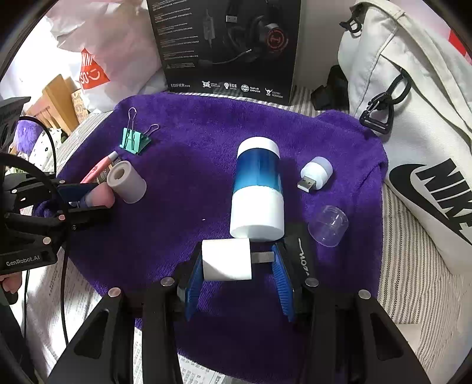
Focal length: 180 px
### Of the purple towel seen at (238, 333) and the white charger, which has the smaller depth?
purple towel

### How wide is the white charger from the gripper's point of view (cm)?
2.3

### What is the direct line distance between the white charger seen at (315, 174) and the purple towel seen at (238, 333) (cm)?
13.4

